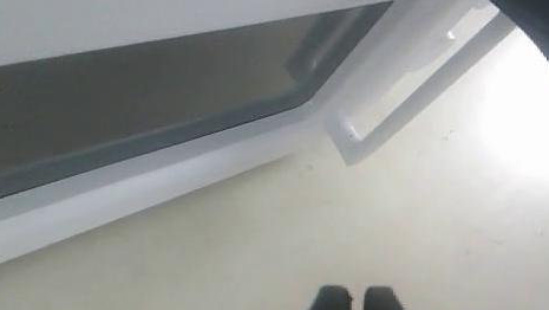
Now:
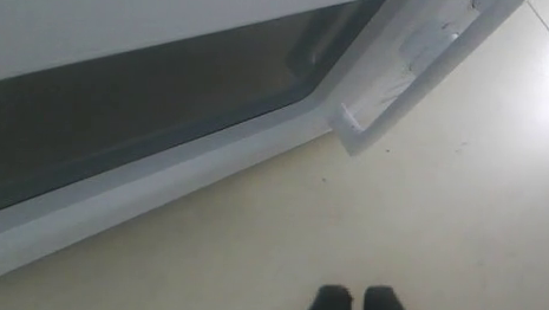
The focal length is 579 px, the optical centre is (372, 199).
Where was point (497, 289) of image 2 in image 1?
[483, 277]
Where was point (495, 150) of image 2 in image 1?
[482, 139]
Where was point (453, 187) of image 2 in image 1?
[440, 175]
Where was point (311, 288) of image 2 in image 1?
[296, 276]
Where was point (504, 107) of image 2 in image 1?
[491, 95]
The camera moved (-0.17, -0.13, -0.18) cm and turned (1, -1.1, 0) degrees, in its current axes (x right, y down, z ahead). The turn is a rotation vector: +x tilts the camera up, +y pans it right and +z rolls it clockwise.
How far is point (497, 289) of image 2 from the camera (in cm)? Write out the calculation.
In image 1: (483, 277)
Lens distortion: small
With the camera's turn undone = (483, 277) rotated by (-1, 1.1, 0) degrees = (495, 288)
Parallax in x = 495 − 497 = -2 px, too small to triangulate
Depth ≈ 52.3 cm
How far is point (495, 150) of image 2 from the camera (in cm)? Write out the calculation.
In image 1: (482, 139)
Lens distortion: small
With the camera's turn undone = (482, 139) rotated by (-1, 1.1, 0) degrees = (493, 149)
Parallax in x = 493 − 495 = -2 px, too small to triangulate
Depth ≈ 61.4 cm
